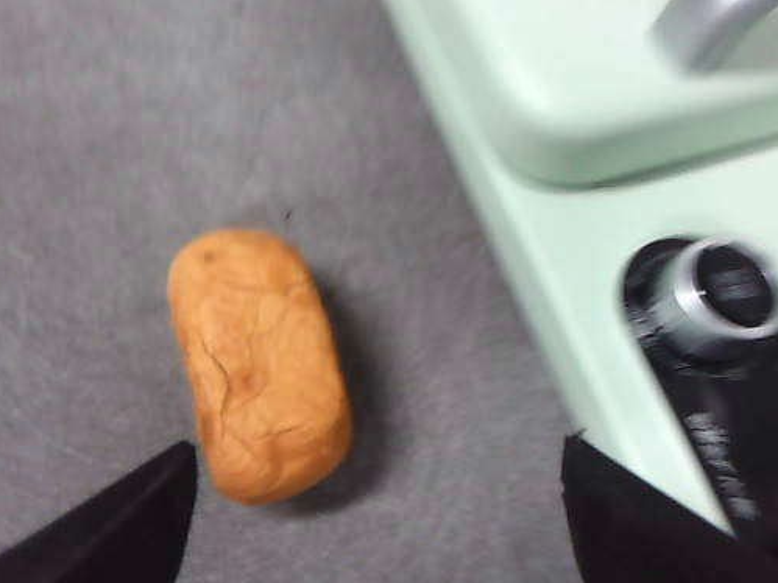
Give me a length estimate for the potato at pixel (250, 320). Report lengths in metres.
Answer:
0.087 m
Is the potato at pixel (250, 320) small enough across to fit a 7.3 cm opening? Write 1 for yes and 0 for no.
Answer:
1
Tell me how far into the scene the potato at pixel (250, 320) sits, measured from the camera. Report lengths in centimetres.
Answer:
21.5 cm
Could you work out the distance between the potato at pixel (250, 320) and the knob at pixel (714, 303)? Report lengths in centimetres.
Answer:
13.5 cm
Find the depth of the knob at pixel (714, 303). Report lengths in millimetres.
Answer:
198 mm
